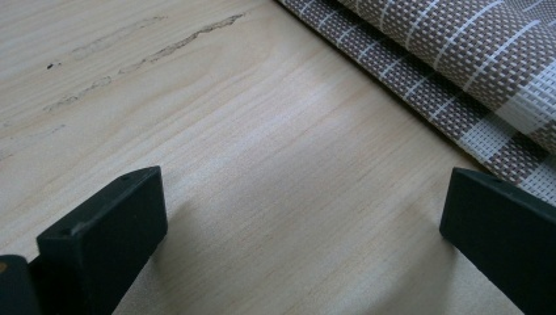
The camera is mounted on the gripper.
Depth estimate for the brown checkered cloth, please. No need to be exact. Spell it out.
nine centimetres

